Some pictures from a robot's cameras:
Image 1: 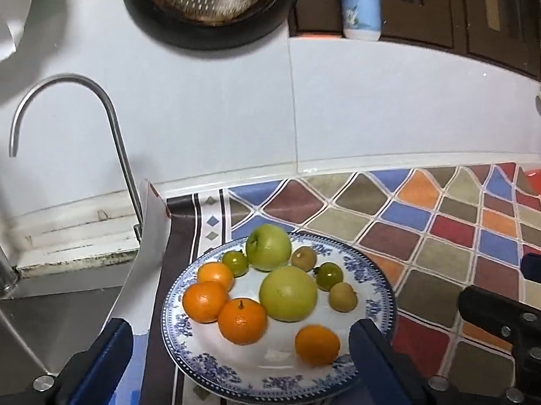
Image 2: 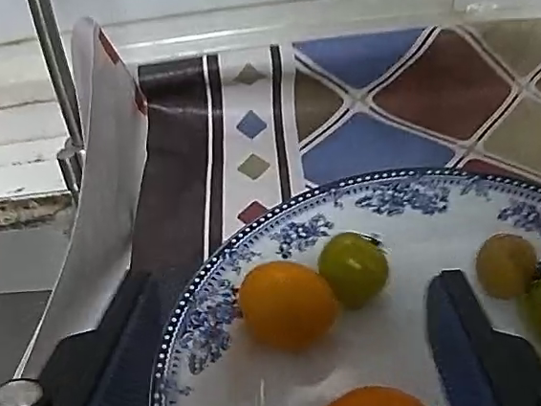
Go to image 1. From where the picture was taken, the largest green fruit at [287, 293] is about 24.5 cm away.
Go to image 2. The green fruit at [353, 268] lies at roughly 22.0 cm from the camera.
